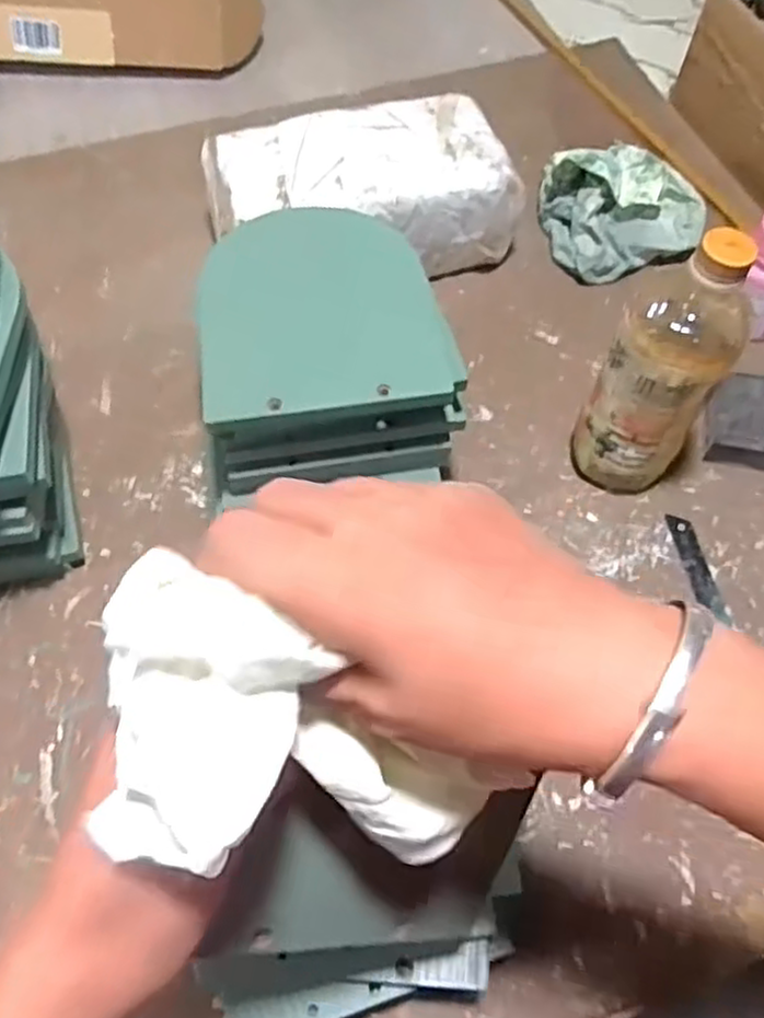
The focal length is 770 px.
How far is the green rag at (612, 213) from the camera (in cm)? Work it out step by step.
Opposite edges: (537, 213), (707, 213)
Actual size ≈ 14.7 cm
Size in pixels = 707 - 537 = 170 px
Depth = focal length · actual size / size in pixels = 770 · 14.7 / 170 = 66.6 cm
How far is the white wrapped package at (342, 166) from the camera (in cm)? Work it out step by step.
Opposite edges: (210, 221), (521, 178)
Actual size ≈ 26.2 cm
Size in pixels = √((521 - 210)² + (221 - 178)²) = 314 px
Depth = focal length · actual size / size in pixels = 770 · 26.2 / 314 = 64.2 cm
